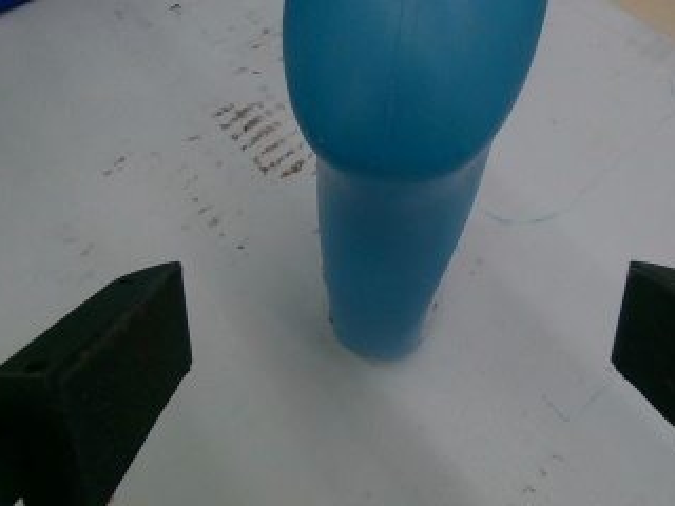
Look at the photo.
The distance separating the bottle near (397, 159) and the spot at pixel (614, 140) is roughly 242 mm.
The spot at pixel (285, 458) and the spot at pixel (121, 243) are 143 mm apart.
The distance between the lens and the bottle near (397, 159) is 87 mm.
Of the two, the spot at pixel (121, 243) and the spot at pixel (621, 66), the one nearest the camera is the spot at pixel (121, 243).
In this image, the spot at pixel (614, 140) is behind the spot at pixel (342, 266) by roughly 132 mm.
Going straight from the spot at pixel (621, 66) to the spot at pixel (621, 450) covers 244 mm.
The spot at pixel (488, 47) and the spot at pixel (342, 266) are 72 mm apart.
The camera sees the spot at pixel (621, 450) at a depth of 189 mm.
